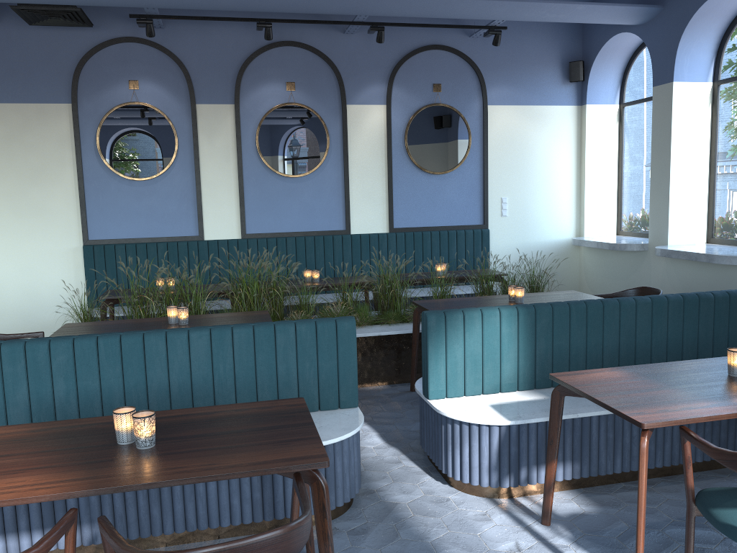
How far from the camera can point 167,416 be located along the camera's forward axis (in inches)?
100

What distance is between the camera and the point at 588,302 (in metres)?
3.78

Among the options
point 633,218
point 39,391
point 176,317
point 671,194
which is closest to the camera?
point 39,391

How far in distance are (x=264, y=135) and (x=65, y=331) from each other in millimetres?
3750

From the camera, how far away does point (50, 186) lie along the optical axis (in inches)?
273

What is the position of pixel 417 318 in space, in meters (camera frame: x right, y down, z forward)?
(0.39, 0.34, 5.14)

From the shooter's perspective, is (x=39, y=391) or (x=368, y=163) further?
(x=368, y=163)

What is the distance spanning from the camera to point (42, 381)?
3.14 metres

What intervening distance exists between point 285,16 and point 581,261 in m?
4.80

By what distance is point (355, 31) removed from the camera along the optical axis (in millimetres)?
7335

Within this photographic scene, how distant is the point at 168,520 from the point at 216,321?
69.9 inches

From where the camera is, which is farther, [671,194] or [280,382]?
[671,194]

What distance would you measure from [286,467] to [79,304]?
5907 millimetres

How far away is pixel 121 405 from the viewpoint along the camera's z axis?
10.6 feet

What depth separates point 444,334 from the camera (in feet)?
11.7

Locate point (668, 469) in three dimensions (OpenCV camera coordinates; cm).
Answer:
(168, 108, 358)

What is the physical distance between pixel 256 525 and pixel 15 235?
17.4ft

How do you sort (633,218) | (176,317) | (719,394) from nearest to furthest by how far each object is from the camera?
1. (719,394)
2. (176,317)
3. (633,218)

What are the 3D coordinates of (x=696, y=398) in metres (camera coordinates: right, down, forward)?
(1.33, 0.50, 2.59)

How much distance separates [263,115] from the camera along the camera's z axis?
7.35 metres

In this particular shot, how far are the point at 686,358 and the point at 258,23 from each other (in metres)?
5.18

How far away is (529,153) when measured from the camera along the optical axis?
8131 millimetres

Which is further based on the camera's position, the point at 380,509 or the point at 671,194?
the point at 671,194
